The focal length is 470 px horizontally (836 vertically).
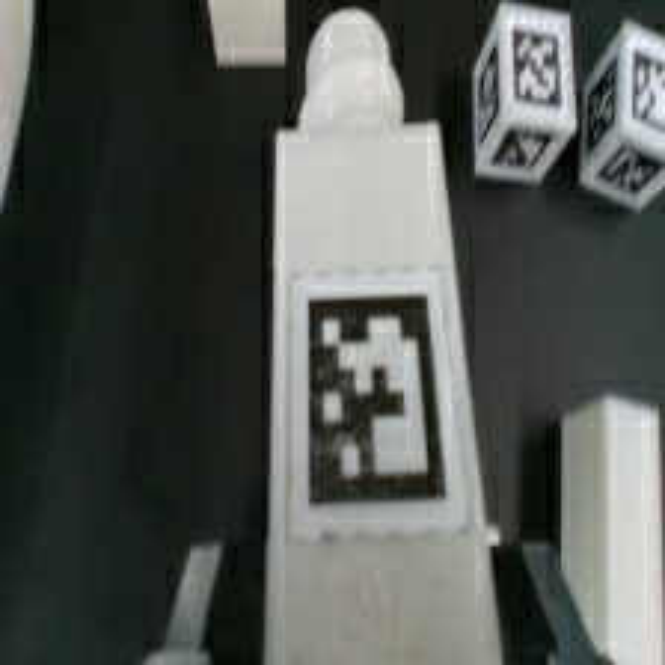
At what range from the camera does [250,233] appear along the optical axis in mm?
192

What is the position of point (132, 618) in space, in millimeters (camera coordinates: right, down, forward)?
(-74, 59, 170)

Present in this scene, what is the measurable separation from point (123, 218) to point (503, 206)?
0.16 meters

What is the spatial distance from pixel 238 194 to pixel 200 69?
3.6 cm

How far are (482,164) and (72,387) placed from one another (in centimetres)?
17.4

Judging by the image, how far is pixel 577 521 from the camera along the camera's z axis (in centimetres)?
17.9

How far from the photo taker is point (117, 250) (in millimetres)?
187

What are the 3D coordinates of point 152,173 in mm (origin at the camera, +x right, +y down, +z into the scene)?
(-75, -35, 192)

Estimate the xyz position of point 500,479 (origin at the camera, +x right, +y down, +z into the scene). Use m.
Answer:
(0.066, 0.035, 0.190)

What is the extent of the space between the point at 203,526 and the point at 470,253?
0.12 m

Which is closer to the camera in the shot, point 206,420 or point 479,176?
point 206,420

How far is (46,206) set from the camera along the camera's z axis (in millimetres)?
187

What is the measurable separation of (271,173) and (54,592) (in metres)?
0.12

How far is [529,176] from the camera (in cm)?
20.8

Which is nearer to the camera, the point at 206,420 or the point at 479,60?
the point at 206,420

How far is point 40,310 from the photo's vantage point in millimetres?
181

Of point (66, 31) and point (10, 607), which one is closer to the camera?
point (10, 607)

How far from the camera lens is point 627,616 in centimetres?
15.8

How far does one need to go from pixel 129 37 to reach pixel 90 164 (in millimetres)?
35

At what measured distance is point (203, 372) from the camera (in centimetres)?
18.4

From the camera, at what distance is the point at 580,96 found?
0.22m
